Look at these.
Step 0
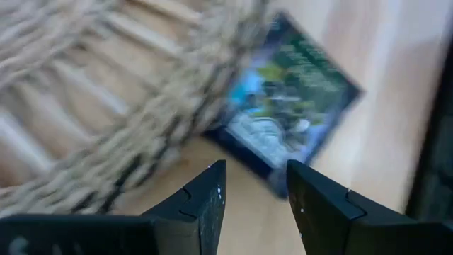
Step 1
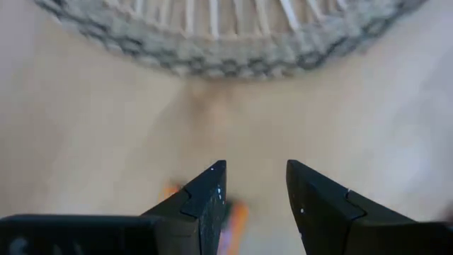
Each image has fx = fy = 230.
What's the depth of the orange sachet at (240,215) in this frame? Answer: 17.3cm.
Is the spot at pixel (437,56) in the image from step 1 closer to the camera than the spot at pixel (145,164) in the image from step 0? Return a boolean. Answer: False
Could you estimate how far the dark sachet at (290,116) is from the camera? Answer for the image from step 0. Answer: 11.8cm.
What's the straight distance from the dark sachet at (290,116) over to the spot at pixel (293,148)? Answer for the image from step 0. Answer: 1.6cm.
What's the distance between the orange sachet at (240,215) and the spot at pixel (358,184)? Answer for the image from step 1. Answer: 9.2cm.
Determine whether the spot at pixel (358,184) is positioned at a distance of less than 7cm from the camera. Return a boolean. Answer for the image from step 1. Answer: False
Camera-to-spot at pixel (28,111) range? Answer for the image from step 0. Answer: 9.0cm.
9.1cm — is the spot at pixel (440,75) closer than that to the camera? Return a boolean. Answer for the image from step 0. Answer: False
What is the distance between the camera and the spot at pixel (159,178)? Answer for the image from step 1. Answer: 16.8cm.
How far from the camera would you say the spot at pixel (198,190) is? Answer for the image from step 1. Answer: 7.2cm.
